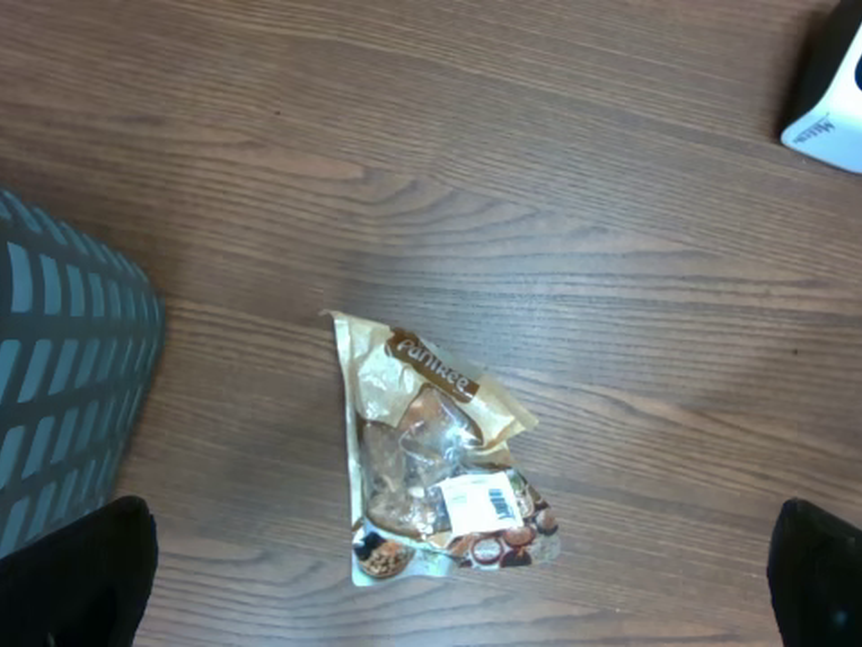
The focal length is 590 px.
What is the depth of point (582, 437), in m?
0.438
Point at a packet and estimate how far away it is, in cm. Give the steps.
Location: (449, 513)
Opposite edges: (436, 349), (456, 567)
Span in the image = sqrt((456 - 436)^2 + (567 - 349)^2) = 219 px
Real span: about 16.0 cm
Depth = focal length * real span / span in the image = 590 * 16.0 / 219 = 43.1 cm
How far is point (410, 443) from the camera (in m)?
0.425
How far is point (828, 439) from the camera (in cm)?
45.8
